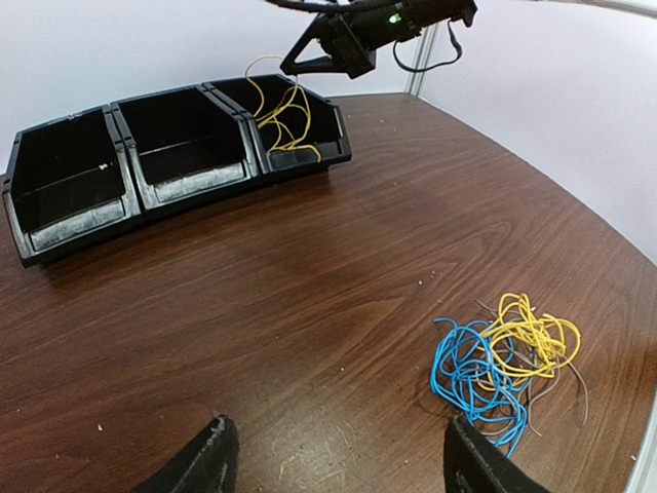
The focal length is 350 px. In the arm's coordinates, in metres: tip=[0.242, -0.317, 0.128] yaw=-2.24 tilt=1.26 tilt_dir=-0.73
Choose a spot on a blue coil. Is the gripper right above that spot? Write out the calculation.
Blue coil: at (467, 375)
Where the gripper would land: (306, 491)
Gap right in the image ≈ 0.112 m
Gap up in the image ≈ 0.081 m
Image right, in the arm's axes = (cos(yaw), sin(yaw)) = (cos(-2.24), sin(-2.24)) = (-0.620, -0.784)
Image up, in the arm's axes = (-sin(yaw), cos(yaw)) = (0.784, -0.620)
Move = gap right · image right + gap up · image up = 0.112 · (-0.620, -0.784) + 0.081 · (0.784, -0.620) = (-0.006, -0.138) m
Goal = tip + move = (0.242, -0.317) + (-0.006, -0.138) = (0.236, -0.455) m
Length of the move = √((-0.006)² + (-0.138)²) = 0.138 m
Lined up (within 0.02 m)? 0.138 ≥ 0.02, so no
